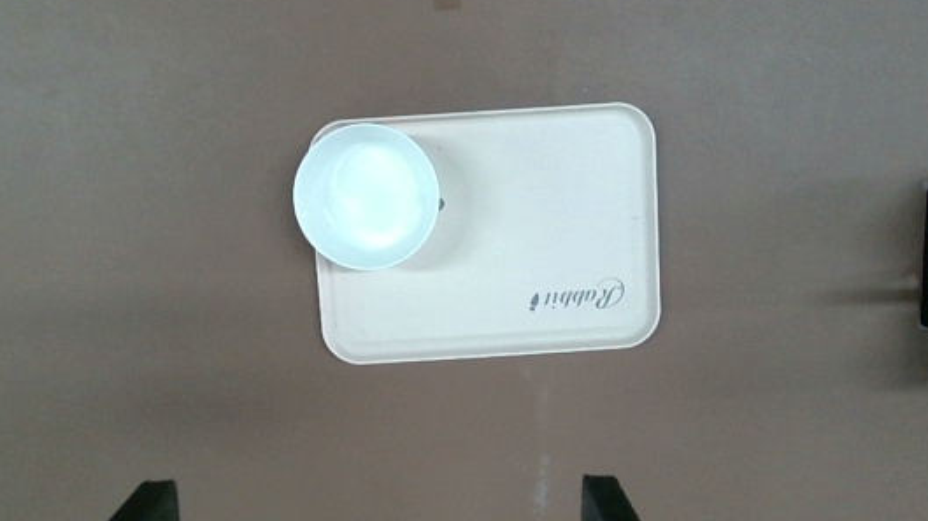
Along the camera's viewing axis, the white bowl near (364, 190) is 58.7 cm out.
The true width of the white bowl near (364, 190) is 11.9 cm.
